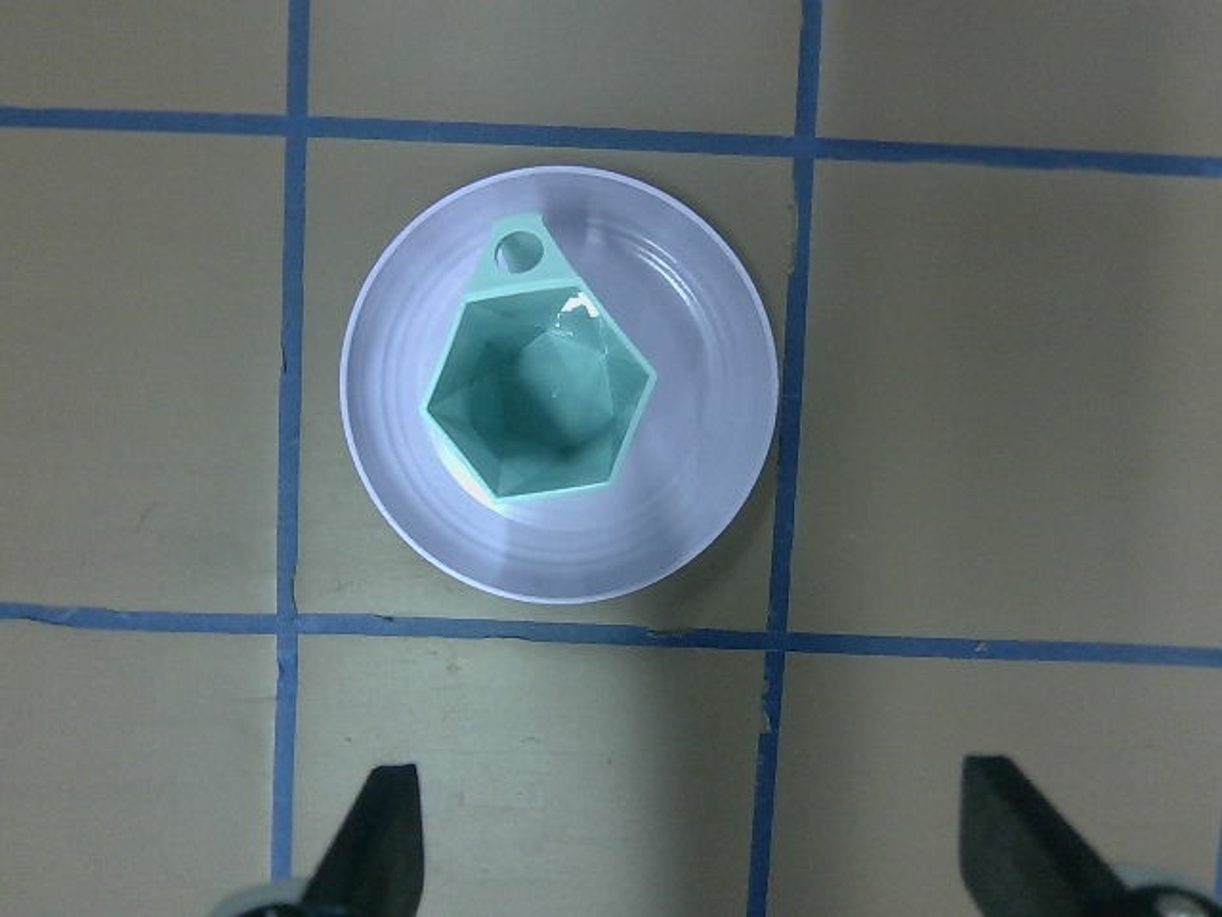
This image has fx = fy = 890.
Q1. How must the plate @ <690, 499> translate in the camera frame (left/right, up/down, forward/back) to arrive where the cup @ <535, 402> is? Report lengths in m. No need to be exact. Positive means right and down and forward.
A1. -0.07, -0.05, 0.00

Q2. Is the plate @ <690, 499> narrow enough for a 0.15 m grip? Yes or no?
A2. no

